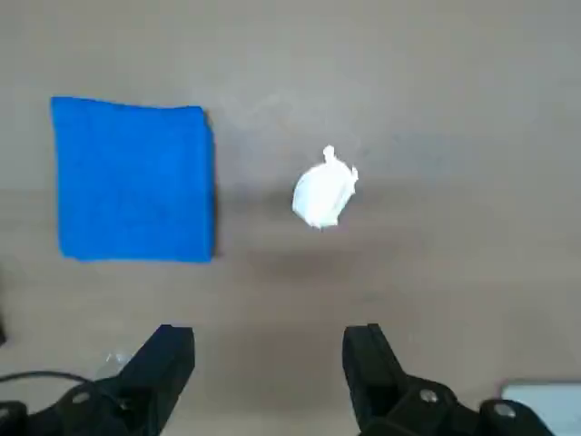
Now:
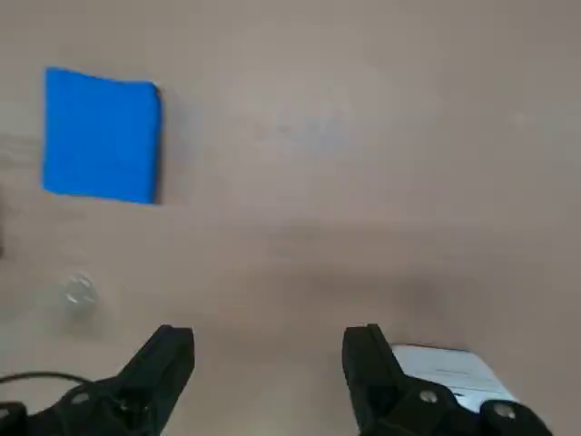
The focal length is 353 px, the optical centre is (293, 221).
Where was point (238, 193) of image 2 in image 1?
[315, 234]
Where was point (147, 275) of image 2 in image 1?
[205, 343]
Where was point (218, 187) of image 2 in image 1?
[289, 229]
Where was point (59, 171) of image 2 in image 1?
[82, 231]
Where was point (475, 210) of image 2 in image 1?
out of view
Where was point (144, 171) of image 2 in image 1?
[201, 222]
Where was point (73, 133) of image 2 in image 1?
[97, 181]
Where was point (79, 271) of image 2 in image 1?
[114, 347]
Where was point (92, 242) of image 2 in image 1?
[128, 312]
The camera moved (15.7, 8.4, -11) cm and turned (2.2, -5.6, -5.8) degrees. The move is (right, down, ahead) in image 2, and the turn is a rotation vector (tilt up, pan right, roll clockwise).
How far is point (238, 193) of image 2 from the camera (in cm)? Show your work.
In image 1: (315, 234)
Lens distortion: small
Without the rotation = (315, 234) rotated by (-2.2, 5.6, 5.8) degrees = (348, 252)
Disparity in x = 348 - 238 = 110 px
Pixels from centre = 348 - 293 = 55 px
Depth = (focal length * move right - pixels from centre * move ahead) / disparity = (353 * 15.7 - 55 * (-11)) / 110 = (5542.1 - (-605)) / 110 = 6147.1 / 110 = 55.9 cm
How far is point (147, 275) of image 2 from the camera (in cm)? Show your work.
In image 1: (205, 343)
Lens distortion: small
Without the rotation = (205, 343) rotated by (-2.2, 5.6, 5.8) degrees = (228, 348)
Disparity in x = 228 - 147 = 81 px
Pixels from centre = 228 - 293 = -65 px
Depth = (focal length * move right - pixels from centre * move ahead) / disparity = (353 * 15.7 - (-65) * (-11)) / 81 = (5542.1 - 715) / 81 = 4827.1 / 81 = 59.6 cm
